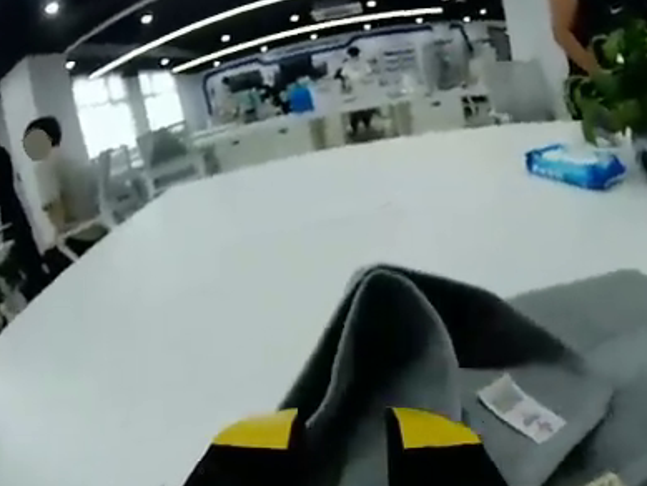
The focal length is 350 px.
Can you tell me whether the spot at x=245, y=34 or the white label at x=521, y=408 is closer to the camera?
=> the white label at x=521, y=408
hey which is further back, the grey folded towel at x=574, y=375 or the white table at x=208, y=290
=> the white table
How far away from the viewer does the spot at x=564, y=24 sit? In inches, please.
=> 39.4in
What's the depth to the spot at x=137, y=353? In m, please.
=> 0.319m
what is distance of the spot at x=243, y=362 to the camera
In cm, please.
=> 27.9cm
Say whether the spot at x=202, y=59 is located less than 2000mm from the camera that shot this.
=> no
